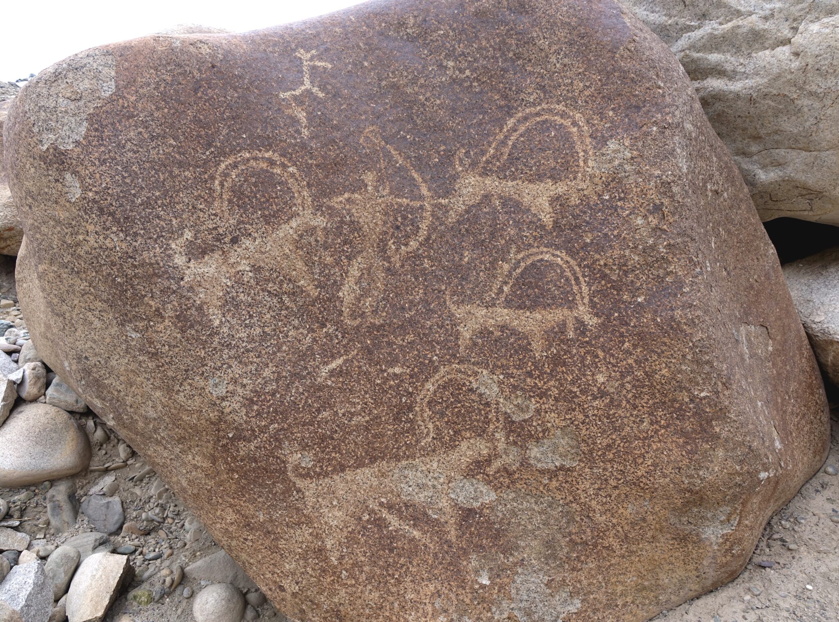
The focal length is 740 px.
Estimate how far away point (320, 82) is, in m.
0.92
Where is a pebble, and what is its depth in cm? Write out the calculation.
Position in the image: (61, 569)
Endpoints: (54, 599), (67, 546)
Size in pixels = √((67 - 54)² + (599 - 546)²) = 55 px
True size ≈ 7.6 cm
Depth = focal length × true size / size in pixels = 740 × 7.6 / 55 = 102.3 cm
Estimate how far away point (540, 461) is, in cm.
89.6
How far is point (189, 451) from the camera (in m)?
0.91
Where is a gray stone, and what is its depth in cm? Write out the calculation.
Position in the image: (220, 571)
Endpoints: (189, 564), (256, 584)
Size in pixels = √((256 - 189)² + (584 - 564)²) = 70 px
True size ≈ 9.9 cm
Depth = focal length × true size / size in pixels = 740 × 9.9 / 70 = 104.7 cm
